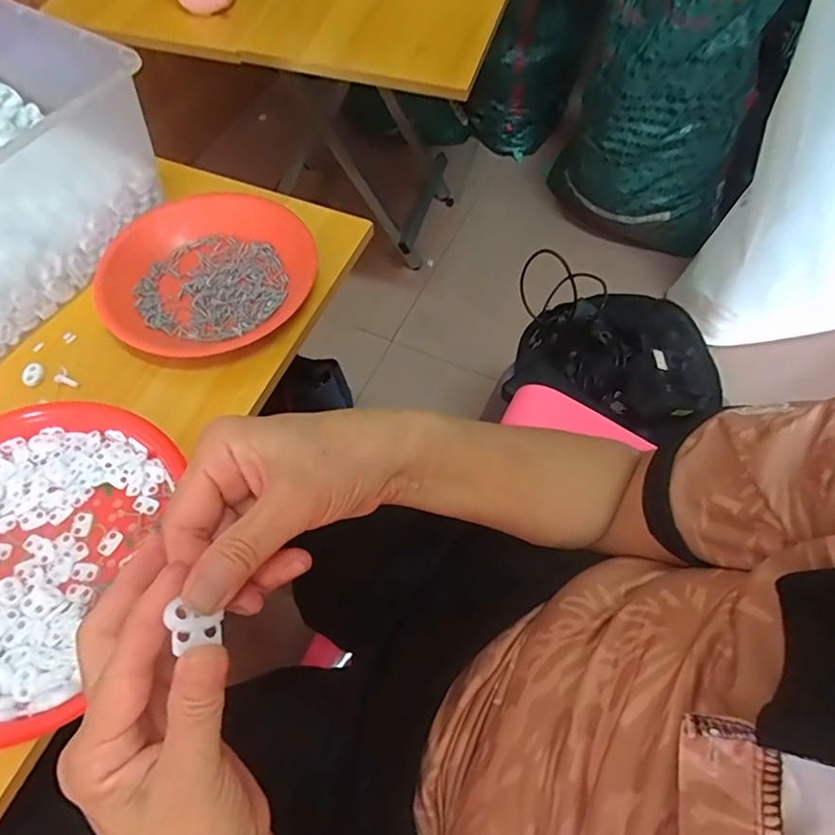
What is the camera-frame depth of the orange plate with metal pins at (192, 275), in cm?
51.2
